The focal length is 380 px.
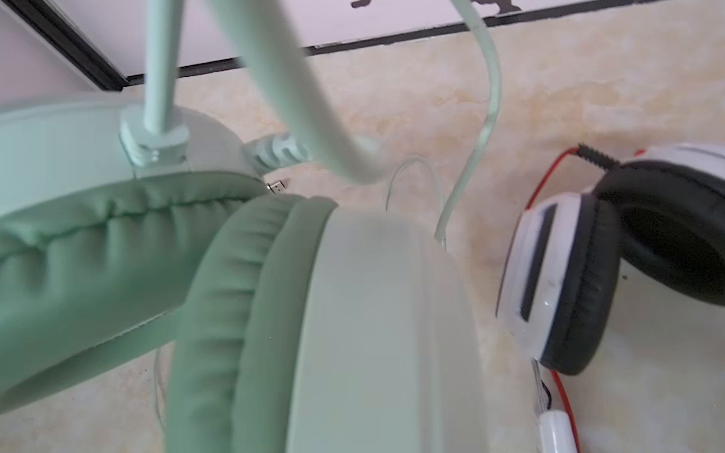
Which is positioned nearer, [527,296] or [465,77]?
[527,296]

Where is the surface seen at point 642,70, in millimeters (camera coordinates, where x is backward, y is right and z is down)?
(-333, 244, -127)

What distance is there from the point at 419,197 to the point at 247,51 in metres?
0.281

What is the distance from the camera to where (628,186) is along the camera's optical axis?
20.8cm

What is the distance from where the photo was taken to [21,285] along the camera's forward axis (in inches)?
3.17

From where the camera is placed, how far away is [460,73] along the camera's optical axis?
40.3 centimetres

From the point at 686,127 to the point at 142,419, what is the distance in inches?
20.34

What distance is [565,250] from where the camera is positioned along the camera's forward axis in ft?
0.625

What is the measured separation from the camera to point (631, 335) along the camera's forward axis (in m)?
0.247

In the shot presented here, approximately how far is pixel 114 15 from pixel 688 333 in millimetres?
748

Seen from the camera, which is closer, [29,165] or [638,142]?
[29,165]

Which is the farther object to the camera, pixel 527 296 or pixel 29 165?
pixel 527 296

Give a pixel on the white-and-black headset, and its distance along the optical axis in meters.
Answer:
(660, 250), 0.239 meters

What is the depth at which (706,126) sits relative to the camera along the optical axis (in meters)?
0.293

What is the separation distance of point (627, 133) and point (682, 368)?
175 mm

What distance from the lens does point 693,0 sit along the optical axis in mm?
348

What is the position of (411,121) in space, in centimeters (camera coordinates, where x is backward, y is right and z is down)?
(-39.6, 5.0, -10.1)

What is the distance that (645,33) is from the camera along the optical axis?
34.9 centimetres
